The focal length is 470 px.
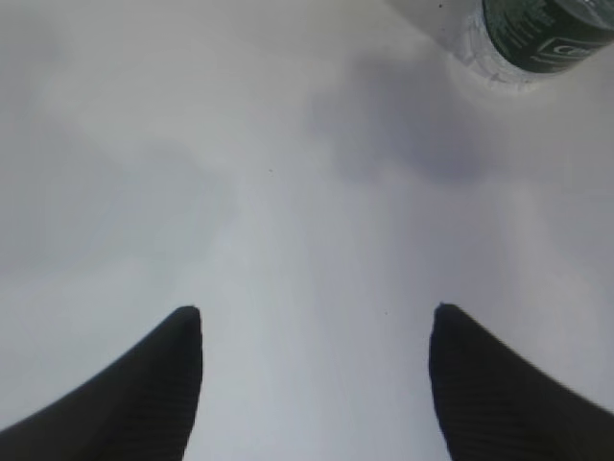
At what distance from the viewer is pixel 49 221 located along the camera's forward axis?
0.850ft

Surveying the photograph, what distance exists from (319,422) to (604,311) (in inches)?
6.51

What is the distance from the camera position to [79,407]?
2.96 inches

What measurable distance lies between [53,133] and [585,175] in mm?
289

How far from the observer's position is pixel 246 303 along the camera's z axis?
259 millimetres

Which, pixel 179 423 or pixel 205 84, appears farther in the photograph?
pixel 205 84

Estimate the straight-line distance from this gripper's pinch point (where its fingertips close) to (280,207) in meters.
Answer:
0.14

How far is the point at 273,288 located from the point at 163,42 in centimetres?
14.7

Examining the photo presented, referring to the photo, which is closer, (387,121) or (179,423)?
(179,423)

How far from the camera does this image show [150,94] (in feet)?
0.85

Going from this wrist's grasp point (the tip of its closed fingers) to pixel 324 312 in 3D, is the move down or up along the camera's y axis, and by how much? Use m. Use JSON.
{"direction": "down", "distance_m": 0.022}

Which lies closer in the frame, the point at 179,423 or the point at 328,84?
the point at 179,423

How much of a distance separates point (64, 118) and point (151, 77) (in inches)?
2.05

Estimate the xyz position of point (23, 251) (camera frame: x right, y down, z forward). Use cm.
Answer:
(-15.4, 2.0, 25.9)

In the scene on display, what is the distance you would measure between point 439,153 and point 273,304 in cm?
12.3

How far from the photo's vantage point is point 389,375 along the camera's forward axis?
0.26 meters

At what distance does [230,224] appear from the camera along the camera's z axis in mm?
259

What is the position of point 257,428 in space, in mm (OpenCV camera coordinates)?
(-27, 116, 259)

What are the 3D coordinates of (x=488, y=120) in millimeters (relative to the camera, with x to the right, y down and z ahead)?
(99, -51, 258)

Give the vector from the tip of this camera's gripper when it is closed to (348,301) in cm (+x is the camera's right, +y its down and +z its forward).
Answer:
(2.1, 1.5, 13.8)

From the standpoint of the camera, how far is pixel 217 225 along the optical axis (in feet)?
0.85

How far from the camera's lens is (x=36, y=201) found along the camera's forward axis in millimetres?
259

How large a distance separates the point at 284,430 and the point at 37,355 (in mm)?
140

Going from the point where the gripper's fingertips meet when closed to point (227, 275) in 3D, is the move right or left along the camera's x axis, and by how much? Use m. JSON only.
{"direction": "left", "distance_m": 0.046}

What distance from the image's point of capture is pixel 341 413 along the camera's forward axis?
0.848 feet
